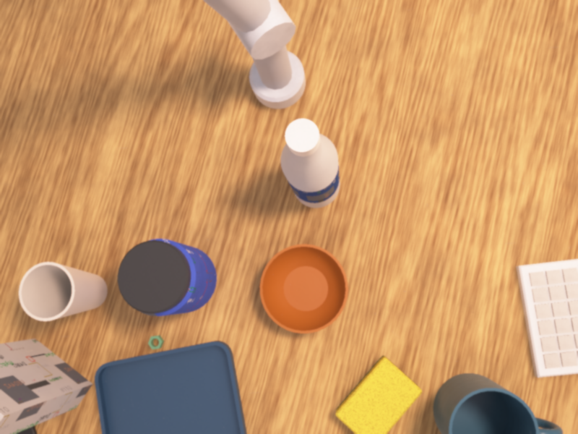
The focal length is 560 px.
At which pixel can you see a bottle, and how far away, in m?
(310, 164), 0.540 m

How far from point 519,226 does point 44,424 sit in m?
0.646

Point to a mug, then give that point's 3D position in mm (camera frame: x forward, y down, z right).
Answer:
(485, 409), at (662, 226, 231)

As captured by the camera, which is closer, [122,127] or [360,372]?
[360,372]

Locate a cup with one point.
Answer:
[55,290]

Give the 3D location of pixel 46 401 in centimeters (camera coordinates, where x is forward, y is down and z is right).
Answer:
(60.7, 19.8, -26.1)

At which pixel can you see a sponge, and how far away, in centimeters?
(378, 399), 65.3 centimeters

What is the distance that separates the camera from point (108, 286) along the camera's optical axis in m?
0.733

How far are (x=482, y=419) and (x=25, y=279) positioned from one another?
55.1 cm

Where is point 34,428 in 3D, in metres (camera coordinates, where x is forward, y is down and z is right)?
(0.714, 0.268, -0.323)

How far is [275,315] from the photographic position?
2.220 feet

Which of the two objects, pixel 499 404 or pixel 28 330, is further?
pixel 28 330

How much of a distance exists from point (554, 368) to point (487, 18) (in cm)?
44.2

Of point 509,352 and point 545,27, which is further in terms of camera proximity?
point 545,27

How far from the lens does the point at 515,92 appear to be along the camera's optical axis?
712 millimetres

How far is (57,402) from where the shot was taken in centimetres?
64.0

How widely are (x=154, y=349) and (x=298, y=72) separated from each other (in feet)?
1.282

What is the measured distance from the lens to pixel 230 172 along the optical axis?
28.99 inches

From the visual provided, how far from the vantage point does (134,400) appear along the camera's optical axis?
2.319 feet

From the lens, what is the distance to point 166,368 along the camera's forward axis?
70.8 cm

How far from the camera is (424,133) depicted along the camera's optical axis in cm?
71.7
